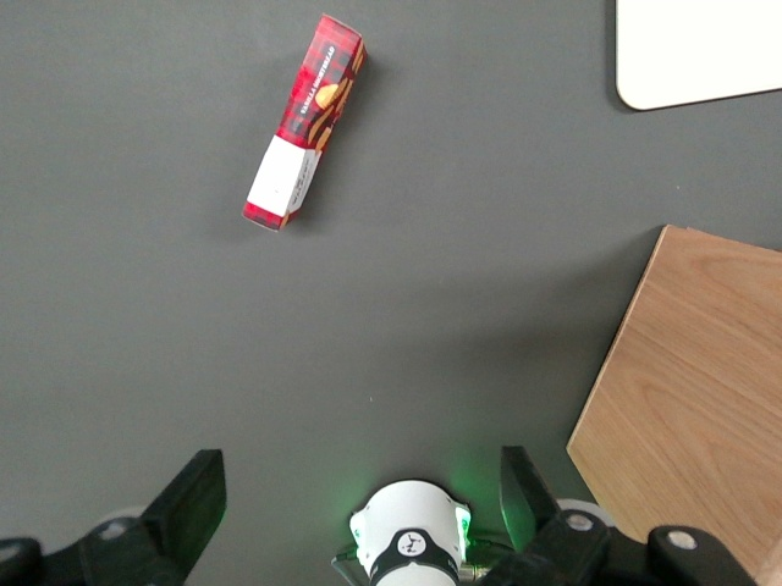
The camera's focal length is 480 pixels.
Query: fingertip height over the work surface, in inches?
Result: About 18.1 inches
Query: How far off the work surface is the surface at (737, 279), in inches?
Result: About 6.1 inches
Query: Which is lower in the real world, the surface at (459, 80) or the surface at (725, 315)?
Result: The surface at (459, 80)
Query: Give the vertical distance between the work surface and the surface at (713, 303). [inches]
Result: About 5.5 inches
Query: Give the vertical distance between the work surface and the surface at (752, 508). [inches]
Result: About 11.3 inches
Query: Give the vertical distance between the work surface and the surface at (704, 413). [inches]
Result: About 7.8 inches
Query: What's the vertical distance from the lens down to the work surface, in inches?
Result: About 23.6 inches
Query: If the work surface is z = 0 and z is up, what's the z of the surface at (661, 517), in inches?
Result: About 8.5 inches
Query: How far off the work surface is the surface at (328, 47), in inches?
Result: About 3.7 inches
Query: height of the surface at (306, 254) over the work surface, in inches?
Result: About 0.0 inches
